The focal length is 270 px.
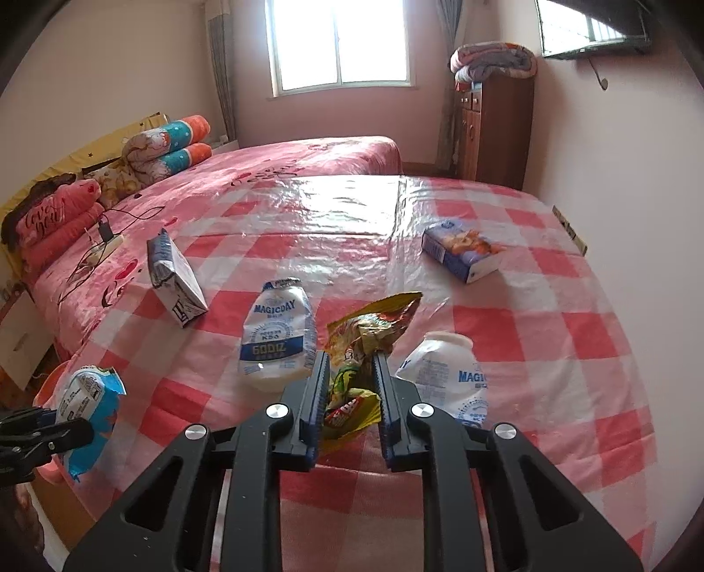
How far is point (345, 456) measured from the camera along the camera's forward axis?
13.6 centimetres

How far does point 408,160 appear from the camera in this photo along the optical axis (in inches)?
94.10

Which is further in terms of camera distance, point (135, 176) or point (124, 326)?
point (135, 176)

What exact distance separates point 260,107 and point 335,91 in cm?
85.0

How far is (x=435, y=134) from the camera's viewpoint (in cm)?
214.9

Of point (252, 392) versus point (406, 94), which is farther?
point (406, 94)

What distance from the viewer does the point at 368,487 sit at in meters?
0.122

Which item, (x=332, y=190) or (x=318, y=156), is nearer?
(x=332, y=190)

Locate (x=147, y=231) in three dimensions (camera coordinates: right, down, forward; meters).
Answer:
(-0.704, -0.205, 0.708)

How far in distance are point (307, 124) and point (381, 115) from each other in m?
0.753

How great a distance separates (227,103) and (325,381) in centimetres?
325.6

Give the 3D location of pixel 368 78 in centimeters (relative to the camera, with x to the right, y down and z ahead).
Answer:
(13.7, -205.8, 203.5)

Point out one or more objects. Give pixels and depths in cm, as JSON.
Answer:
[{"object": "yellow snack wrapper", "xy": [368, 339], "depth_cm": 12.0}, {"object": "bench", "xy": [572, 317], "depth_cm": 19.4}]

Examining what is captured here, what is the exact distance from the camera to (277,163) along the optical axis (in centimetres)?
105.8

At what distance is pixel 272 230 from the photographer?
0.340 m

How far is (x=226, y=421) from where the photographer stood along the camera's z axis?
0.504 feet

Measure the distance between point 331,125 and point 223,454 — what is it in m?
2.825

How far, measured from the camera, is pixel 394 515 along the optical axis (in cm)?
10.8
